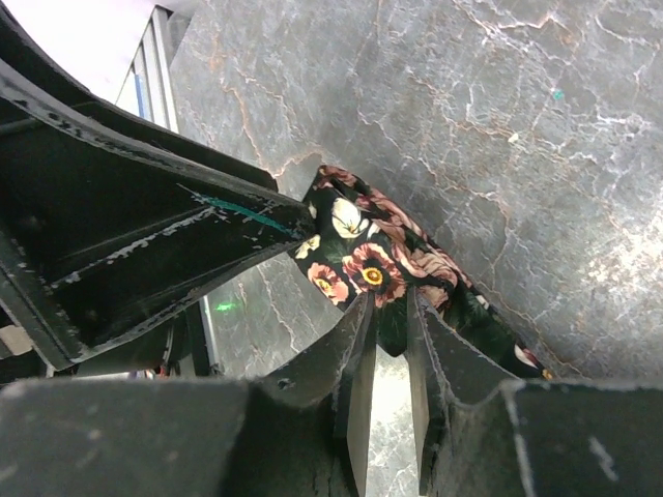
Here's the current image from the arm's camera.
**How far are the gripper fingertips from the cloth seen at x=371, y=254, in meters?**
approx. 0.017 meters

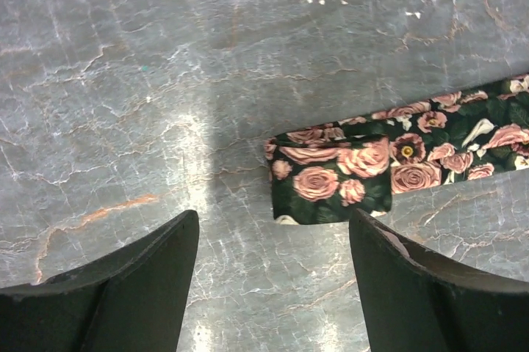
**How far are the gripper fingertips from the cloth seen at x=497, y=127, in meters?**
approx. 0.162 meters

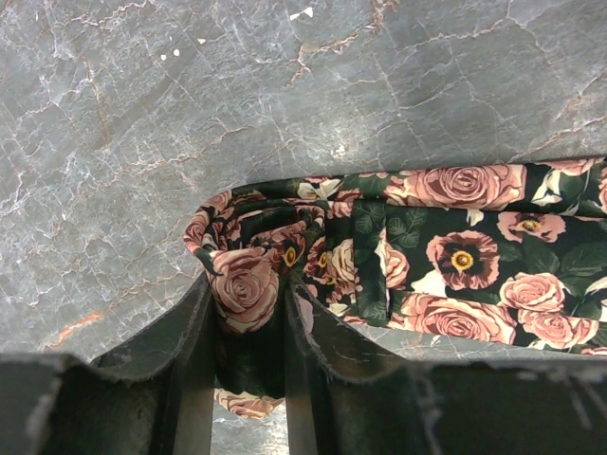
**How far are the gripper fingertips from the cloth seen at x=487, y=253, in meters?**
approx. 0.083 meters

